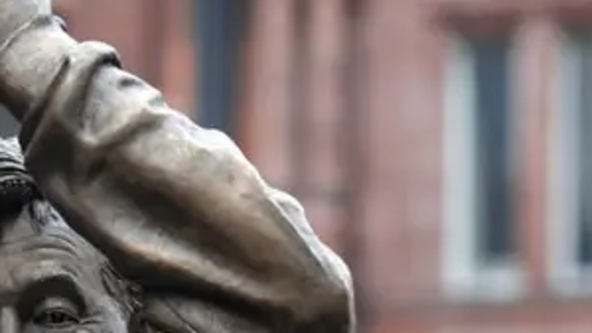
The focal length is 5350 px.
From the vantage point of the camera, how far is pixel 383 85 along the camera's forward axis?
3132cm

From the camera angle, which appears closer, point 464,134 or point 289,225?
point 289,225

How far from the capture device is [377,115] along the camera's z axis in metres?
31.3

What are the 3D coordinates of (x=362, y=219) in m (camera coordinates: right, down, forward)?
(0.38, 0.31, 30.95)

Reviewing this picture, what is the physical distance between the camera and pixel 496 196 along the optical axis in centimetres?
3046

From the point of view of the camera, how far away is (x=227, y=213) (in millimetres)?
5593

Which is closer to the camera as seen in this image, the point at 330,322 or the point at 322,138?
the point at 330,322

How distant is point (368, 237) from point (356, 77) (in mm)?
1015

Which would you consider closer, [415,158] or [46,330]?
[46,330]

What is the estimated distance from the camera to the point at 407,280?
30792 millimetres

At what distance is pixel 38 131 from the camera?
561 cm

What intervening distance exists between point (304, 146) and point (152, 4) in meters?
1.40

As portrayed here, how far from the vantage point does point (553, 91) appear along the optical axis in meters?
30.2

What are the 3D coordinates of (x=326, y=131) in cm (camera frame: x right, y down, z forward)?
(18, -21, 3111)

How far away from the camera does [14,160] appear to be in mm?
5855

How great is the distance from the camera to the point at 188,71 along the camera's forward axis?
31424 mm

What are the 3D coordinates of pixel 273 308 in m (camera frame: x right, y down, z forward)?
(-0.02, 0.15, 5.60)

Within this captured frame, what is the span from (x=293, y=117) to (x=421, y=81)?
786 mm

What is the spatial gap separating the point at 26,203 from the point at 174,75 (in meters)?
25.5

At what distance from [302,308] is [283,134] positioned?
25.3 m

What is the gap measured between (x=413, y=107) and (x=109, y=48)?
2552 cm
